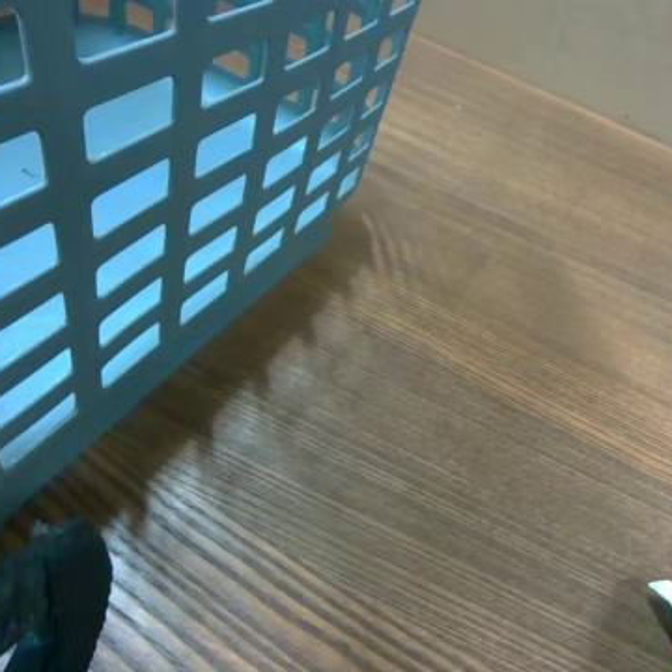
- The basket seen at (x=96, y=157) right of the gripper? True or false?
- false
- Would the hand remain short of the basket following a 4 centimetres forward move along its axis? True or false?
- true
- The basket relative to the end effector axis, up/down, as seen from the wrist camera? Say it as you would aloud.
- up by five centimetres
